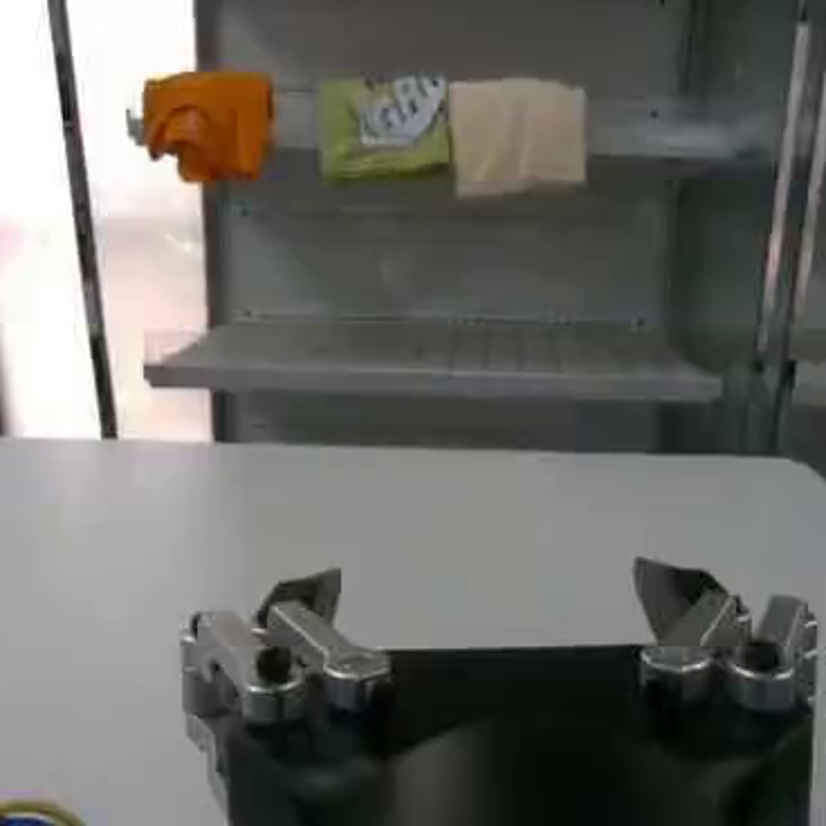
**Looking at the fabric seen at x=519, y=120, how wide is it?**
19.1 centimetres

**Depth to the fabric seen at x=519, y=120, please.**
105.0 centimetres

